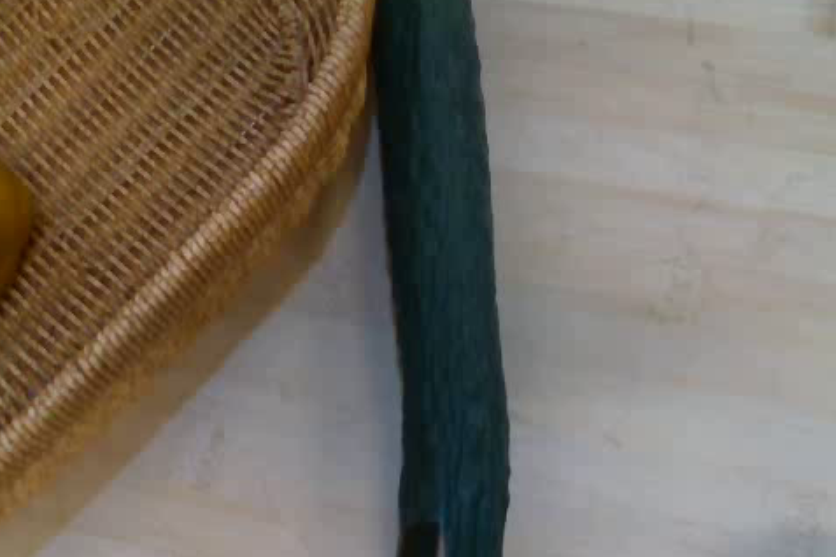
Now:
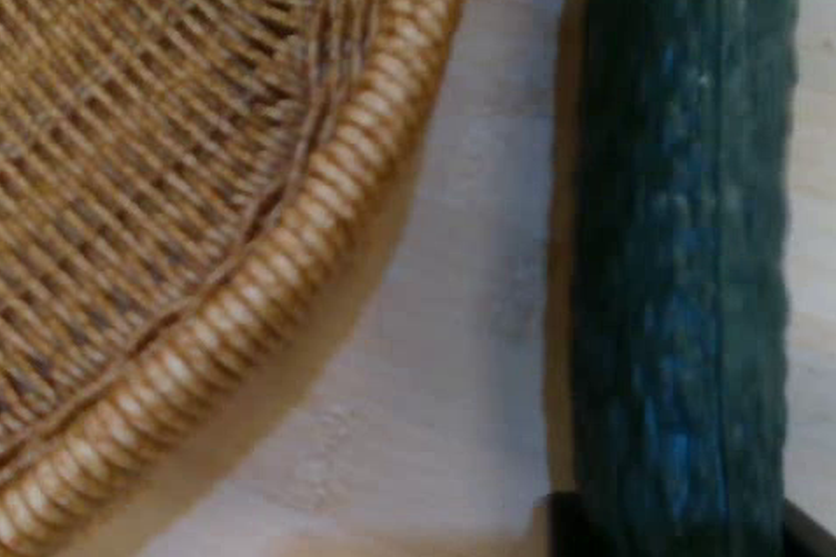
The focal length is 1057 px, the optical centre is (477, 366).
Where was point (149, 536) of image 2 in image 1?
[239, 339]
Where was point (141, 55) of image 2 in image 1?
[212, 90]
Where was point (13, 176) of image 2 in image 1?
[148, 159]
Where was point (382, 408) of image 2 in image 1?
[360, 258]
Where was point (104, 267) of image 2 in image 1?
[201, 202]
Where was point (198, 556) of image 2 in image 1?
[266, 345]
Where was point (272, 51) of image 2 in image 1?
[284, 80]
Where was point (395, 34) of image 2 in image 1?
[340, 31]
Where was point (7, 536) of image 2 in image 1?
[189, 257]
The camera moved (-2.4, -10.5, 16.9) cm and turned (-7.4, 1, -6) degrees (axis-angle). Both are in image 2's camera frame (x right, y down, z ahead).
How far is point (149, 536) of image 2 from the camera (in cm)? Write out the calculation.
Match in image 1: (239, 339)
Lens distortion: small
Without the rotation = (239, 339) rotated by (7.4, -1, 6) degrees = (228, 175)
Shift in y = 175 - 536 = -361 px
Pixels from centre = 175 - 366 = -191 px
Depth = (focal length · move down - pixels from centre · move ahead) / shift = (1057 · (-10.5) - (-191) · 16.9) / (-361) = (-11098.5 - (-3227.9)) / (-361) = -7870.6 / (-361) = 21.8 cm
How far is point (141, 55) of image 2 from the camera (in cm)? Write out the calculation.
Match in image 1: (212, 90)
Lens distortion: small
Without the rotation = (212, 90) rotated by (7.4, -1, 6) degrees = (219, -92)
Shift in y = -92 - 55 = -147 px
Pixels from centre = -92 - 366 = -458 px
Depth = (focal length · move down - pixels from centre · move ahead) / shift = (1057 · (-10.5) - (-458) · 16.9) / (-147) = (-11098.5 - (-7740.2)) / (-147) = -3358.3 / (-147) = 22.8 cm
